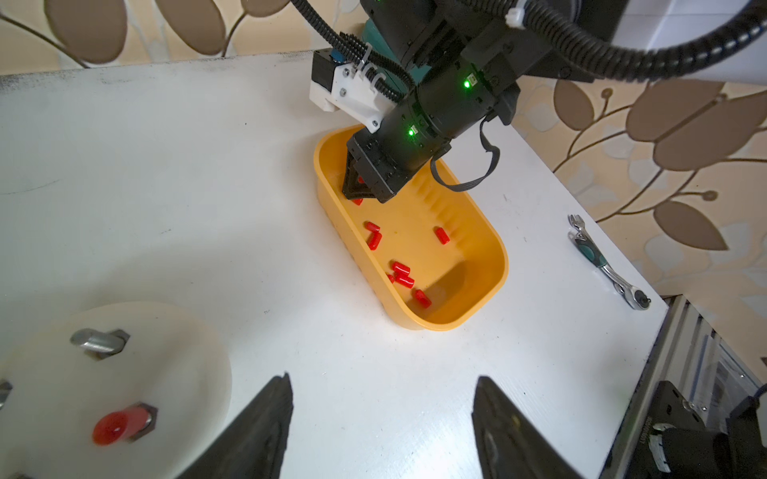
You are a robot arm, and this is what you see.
From the wrist cam's point of view, where is the red sleeve seen at [120, 425] relative to the gripper's aim, horizontally and vertically? Round it.
Just 4 inches left and 1 inch down.
how far is the hand from the yellow-orange tray seen at [477, 232] at the finger tips
Round it.
Distance is 11 inches.
